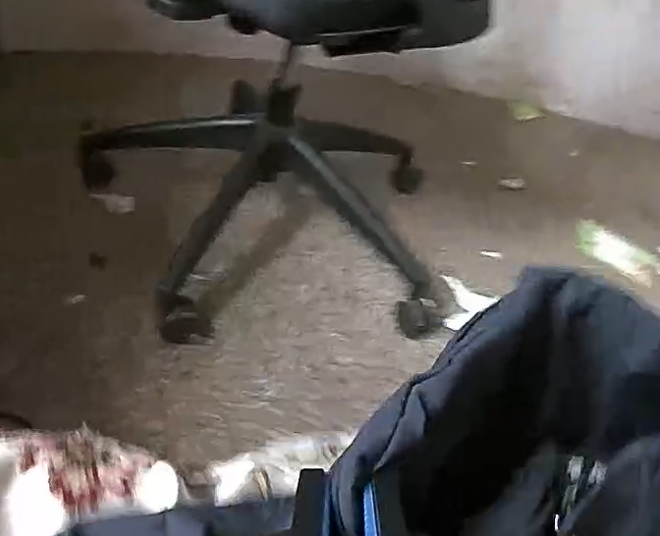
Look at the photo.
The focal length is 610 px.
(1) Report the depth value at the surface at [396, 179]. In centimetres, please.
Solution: 125 centimetres
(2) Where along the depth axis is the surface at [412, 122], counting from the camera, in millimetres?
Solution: 1505 millimetres
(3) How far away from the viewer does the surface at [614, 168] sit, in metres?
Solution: 1.66 metres
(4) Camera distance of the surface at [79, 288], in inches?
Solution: 35 inches
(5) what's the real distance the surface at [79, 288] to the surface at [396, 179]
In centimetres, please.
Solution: 67 centimetres
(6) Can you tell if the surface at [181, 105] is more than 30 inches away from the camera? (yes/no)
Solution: yes
